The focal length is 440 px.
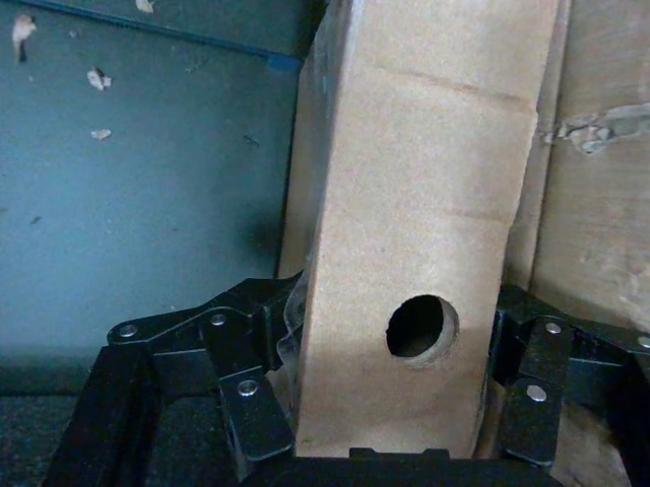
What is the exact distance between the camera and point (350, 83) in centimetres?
9.7

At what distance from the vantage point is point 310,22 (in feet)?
0.740

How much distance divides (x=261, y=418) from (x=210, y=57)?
0.191 metres

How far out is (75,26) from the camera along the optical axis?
0.677 ft

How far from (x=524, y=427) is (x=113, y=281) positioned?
0.699ft

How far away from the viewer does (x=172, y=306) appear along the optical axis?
24.2 cm

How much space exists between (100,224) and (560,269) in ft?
0.682

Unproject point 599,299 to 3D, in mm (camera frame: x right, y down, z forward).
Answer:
(77, 16, 119)

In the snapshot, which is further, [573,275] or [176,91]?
[176,91]

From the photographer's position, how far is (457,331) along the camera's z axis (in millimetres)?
112

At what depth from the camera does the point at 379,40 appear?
96mm

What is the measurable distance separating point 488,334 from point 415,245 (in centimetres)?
3.2

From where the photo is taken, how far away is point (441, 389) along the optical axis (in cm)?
11.3

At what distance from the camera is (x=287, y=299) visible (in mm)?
125

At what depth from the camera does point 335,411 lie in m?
0.108

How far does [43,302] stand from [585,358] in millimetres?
239

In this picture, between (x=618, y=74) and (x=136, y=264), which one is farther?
(x=136, y=264)

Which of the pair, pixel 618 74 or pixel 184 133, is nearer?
pixel 618 74

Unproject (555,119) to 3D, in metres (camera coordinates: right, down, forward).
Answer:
(0.072, -0.039, 0.133)

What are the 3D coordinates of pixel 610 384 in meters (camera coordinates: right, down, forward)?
(0.069, 0.034, 0.102)

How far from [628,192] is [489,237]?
0.138 feet
